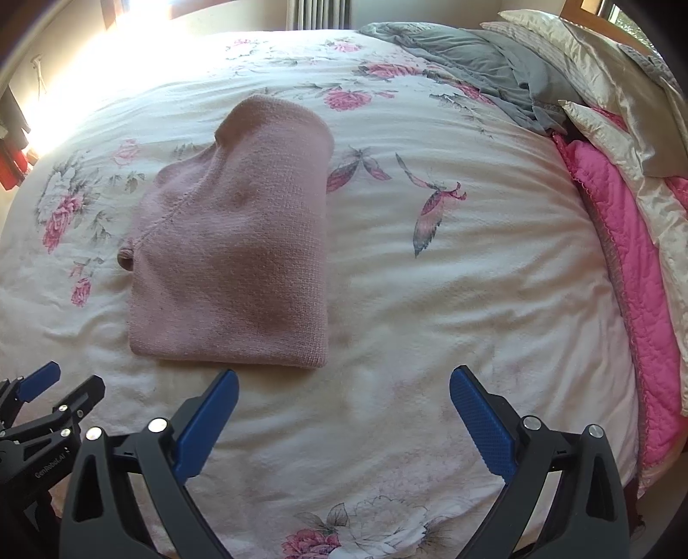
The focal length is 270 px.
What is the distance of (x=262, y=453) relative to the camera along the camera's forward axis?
0.20 meters

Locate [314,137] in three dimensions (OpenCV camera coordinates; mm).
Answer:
(-30, -155, 230)

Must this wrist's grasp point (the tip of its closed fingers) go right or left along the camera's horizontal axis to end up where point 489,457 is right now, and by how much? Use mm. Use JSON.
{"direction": "right", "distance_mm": 51}

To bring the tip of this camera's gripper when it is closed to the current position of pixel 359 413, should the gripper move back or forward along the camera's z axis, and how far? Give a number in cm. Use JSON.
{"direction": "forward", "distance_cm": 9.1}

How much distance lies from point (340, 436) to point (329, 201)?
0.820 ft

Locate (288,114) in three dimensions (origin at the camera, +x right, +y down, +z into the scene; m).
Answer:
(-0.056, -0.180, 0.218)

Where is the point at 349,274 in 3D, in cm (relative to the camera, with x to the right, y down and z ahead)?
(0.6, -1.8, 26.7)

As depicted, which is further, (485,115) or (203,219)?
(485,115)

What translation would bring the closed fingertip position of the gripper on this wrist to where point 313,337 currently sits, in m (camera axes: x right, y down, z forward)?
(-0.025, -0.001, 0.075)

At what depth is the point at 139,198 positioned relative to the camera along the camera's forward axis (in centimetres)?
29.6

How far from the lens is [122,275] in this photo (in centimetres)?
25.5

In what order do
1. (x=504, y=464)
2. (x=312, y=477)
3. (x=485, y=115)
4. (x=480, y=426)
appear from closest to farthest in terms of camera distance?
(x=504, y=464)
(x=480, y=426)
(x=312, y=477)
(x=485, y=115)

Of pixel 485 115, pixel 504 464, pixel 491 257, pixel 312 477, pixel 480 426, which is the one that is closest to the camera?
pixel 504 464

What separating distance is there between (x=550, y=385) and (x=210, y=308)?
0.38 m

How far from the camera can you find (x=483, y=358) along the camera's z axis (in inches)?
9.73

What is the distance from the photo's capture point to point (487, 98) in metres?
0.40

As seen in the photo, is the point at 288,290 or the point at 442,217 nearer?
the point at 288,290

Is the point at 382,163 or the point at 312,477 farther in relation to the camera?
the point at 382,163

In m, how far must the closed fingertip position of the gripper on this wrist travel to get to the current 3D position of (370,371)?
0.11

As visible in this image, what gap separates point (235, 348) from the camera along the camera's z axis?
0.698 feet

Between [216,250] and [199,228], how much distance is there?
0.04 m

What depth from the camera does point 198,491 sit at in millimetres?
188

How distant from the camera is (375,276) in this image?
268mm

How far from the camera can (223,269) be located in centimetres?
21.5

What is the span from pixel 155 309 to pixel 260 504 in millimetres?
218

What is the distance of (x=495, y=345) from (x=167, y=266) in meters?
0.35

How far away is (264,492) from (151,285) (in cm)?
23.1
